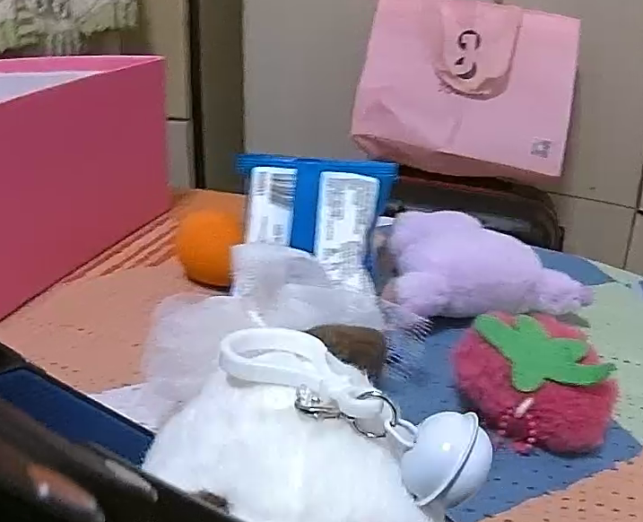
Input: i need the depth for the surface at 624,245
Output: Somewhere near 108.7cm.
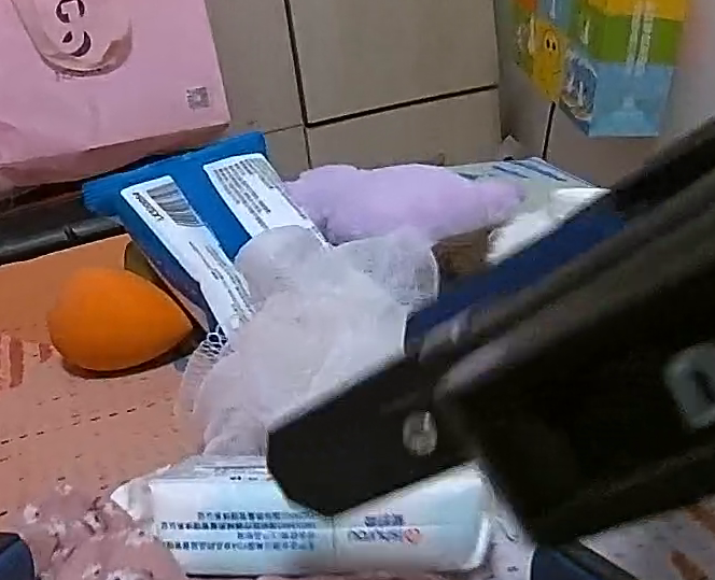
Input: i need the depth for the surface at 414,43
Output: Somewhere near 120.6cm.
